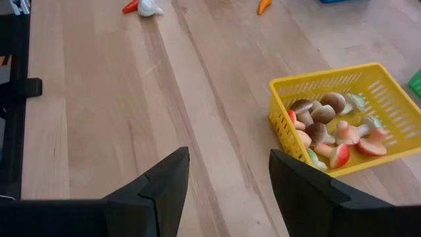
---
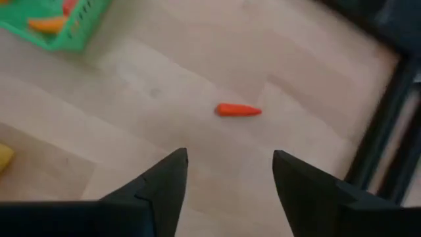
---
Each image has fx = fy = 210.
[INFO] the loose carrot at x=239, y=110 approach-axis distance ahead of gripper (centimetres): 14.4
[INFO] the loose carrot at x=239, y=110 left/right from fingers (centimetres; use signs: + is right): 2.2
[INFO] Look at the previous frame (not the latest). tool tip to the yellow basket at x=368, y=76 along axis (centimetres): 17.2
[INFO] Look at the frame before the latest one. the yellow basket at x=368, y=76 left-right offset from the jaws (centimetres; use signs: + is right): 18.5
